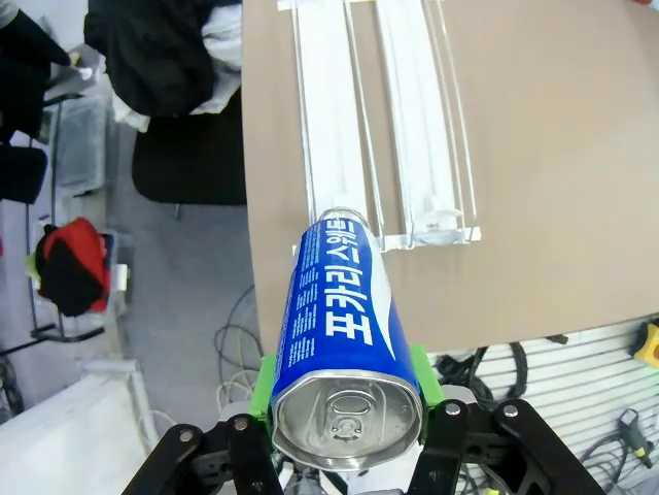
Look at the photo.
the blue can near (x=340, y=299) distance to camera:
14.2 centimeters
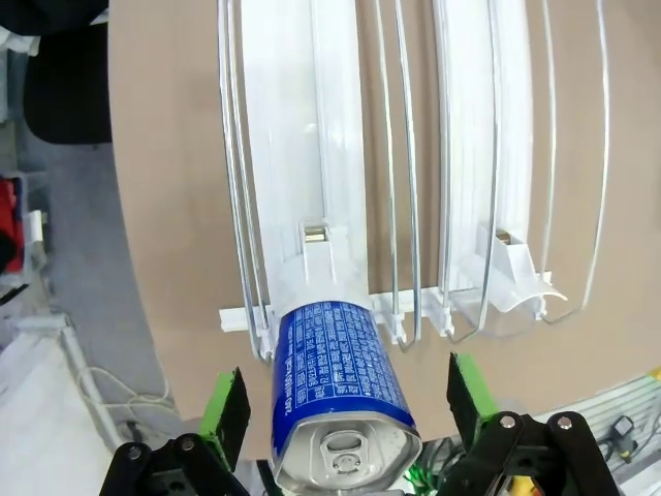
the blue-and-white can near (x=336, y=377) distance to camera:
12.2 centimeters
